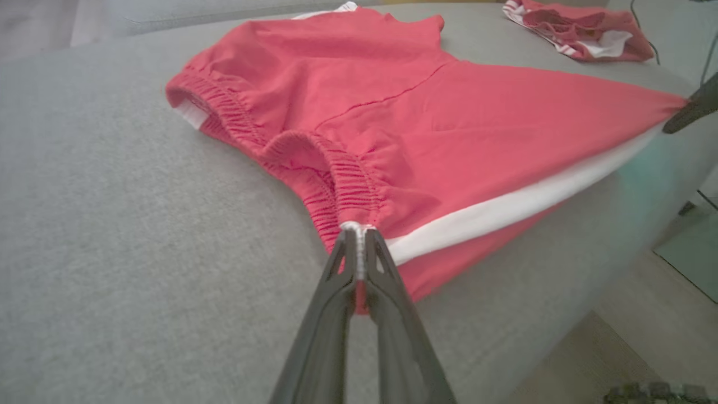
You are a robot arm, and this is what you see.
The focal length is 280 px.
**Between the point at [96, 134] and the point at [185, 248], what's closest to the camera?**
The point at [185, 248]

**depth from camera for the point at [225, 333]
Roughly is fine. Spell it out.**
Five inches

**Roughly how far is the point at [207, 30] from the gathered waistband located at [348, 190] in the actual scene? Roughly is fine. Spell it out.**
Twelve inches

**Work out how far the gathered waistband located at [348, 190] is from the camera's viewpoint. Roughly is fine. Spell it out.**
Five inches

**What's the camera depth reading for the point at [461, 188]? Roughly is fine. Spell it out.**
Six inches

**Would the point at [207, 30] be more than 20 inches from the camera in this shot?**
No

